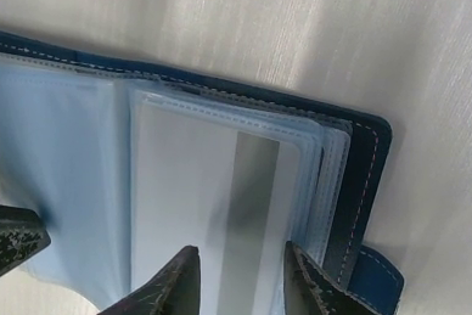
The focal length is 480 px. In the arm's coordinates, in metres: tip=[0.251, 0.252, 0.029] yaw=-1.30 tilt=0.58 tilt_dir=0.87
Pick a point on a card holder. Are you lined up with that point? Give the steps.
Card holder: pixel (139, 161)
Where the gripper would land: (251, 242)
Offset right in the image ≈ -0.038 m
Offset up in the image ≈ 0.024 m
Image right, in the arm's axes = (cos(yaw), sin(yaw)) = (cos(-1.30), sin(-1.30)) = (0.267, -0.964)
Image up, in the arm's axes = (-sin(yaw), cos(yaw)) = (0.964, 0.267)
Move = offset right * image right + offset up * image up = -0.038 * (0.267, -0.964) + 0.024 * (0.964, 0.267) = (0.013, 0.043) m
Target = tip + move = (0.251, 0.252) + (0.013, 0.043) = (0.264, 0.295) m
Length of the move = sqrt(0.013^2 + 0.043^2) = 0.045 m
Lined up (within 0.02 m)? 0.045 >= 0.02, so no
